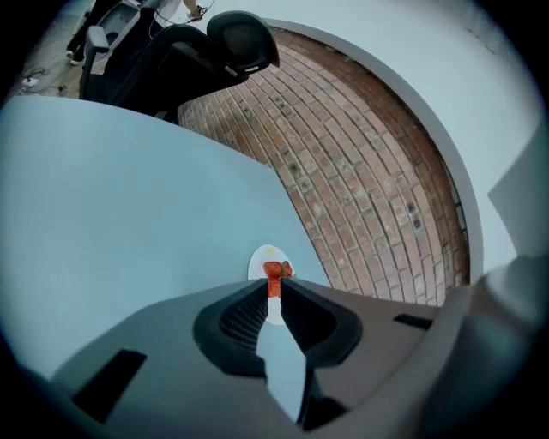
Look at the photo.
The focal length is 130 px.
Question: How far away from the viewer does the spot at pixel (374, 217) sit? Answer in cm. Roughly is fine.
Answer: About 43 cm.

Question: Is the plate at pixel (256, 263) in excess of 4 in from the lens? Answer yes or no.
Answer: Yes

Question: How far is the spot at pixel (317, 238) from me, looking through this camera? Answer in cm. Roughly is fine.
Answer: It's about 53 cm away.

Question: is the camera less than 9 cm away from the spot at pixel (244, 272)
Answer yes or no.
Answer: No

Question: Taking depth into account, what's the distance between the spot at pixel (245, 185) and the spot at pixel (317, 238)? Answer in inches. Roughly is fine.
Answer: roughly 15 in

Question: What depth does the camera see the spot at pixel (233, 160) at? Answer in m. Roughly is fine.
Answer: Looks like 0.32 m.

